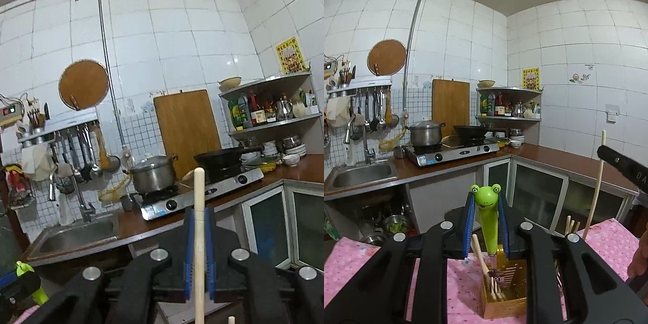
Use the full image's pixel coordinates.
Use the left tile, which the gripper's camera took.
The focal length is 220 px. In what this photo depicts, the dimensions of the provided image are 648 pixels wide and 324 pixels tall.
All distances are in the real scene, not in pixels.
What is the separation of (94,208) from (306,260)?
1.389m

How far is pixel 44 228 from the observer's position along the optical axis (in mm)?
1395

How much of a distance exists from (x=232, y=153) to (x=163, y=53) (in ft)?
3.137

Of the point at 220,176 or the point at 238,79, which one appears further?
the point at 238,79

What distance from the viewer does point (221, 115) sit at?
1.671 meters

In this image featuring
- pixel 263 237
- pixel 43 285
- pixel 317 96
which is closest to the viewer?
pixel 43 285

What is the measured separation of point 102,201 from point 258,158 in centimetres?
112.0

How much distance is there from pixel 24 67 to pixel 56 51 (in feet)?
0.948

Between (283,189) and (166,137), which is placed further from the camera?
(166,137)

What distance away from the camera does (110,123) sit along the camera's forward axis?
1.475 metres

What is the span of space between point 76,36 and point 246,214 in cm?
170.6

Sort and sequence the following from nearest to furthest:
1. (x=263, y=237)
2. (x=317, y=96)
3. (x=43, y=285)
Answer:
(x=43, y=285)
(x=263, y=237)
(x=317, y=96)

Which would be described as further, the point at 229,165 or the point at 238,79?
the point at 238,79

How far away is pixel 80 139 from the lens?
1380 mm

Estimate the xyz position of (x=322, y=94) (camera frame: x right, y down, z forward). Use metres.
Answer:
(1.136, -0.493, 1.213)

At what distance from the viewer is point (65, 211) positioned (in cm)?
137.1

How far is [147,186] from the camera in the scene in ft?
3.835

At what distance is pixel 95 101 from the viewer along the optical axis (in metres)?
1.438

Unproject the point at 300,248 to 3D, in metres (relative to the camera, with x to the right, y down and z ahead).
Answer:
(0.845, 0.562, 1.099)

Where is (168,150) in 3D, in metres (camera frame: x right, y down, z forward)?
(0.046, -0.079, 1.554)

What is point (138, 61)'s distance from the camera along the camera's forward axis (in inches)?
59.73

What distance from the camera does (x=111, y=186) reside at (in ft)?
4.843

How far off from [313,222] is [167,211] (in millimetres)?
817
